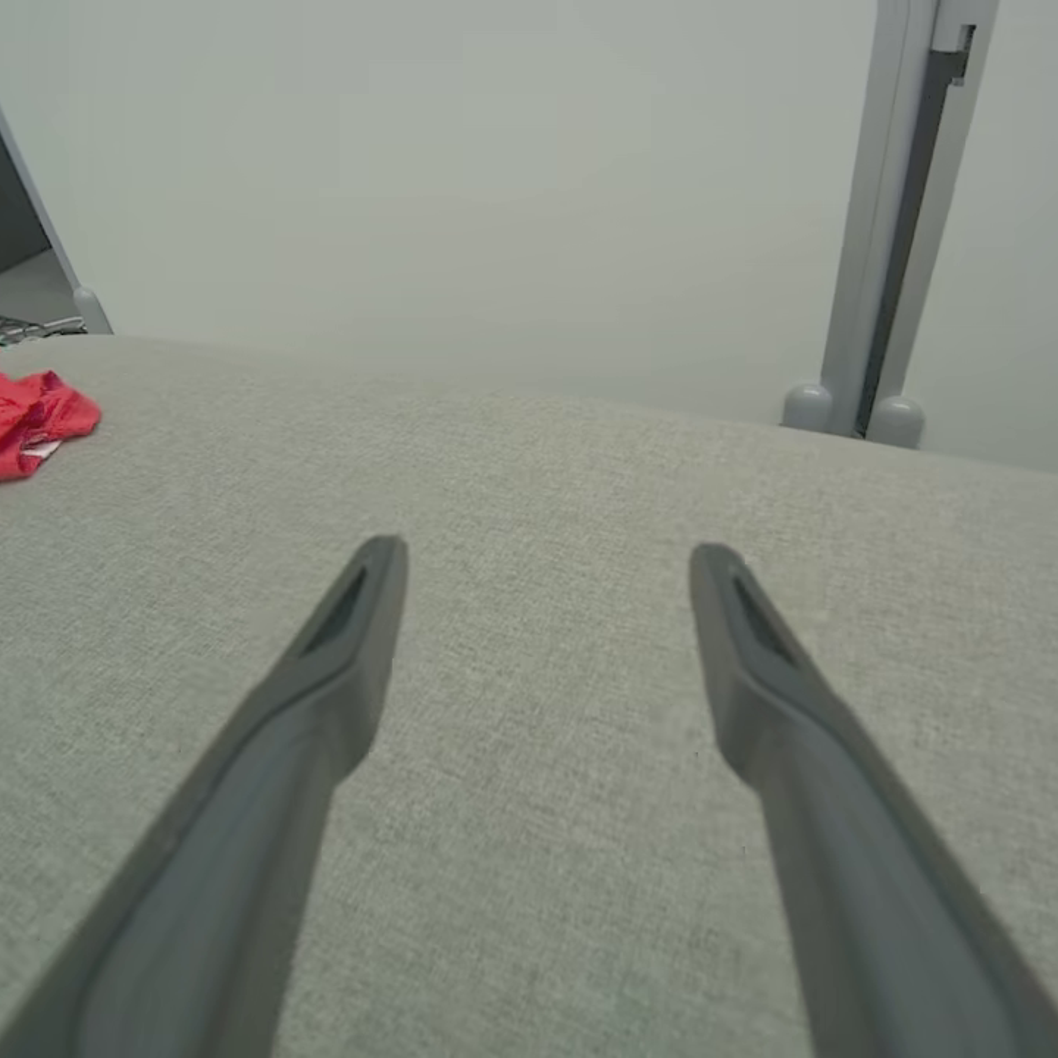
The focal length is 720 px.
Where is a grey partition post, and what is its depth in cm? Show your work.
Position in the image: (880, 222)
Edge pixels: (850, 203), (943, 225)
Size in the image = √((943 − 850)² + (225 − 203)²) = 96 px
True size ≈ 6.5 cm
Depth = focal length × true size / size in the image = 720 × 6.5 / 96 = 48.8 cm
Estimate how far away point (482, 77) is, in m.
0.57
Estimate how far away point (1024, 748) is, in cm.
19.1
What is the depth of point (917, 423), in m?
0.57
